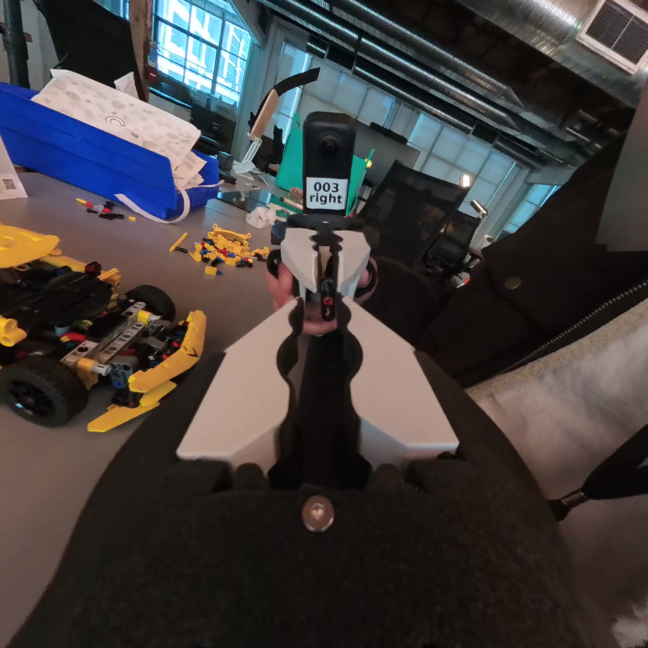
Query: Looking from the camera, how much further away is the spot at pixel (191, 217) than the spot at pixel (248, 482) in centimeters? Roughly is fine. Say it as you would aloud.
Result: Forty-nine centimetres.
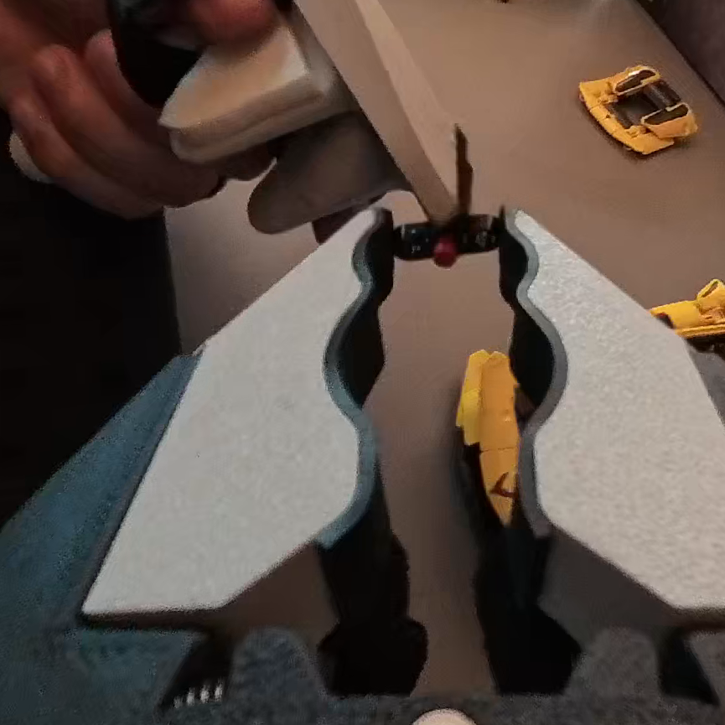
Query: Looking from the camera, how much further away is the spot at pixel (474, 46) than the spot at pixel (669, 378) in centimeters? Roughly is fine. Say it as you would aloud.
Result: Thirty-four centimetres.
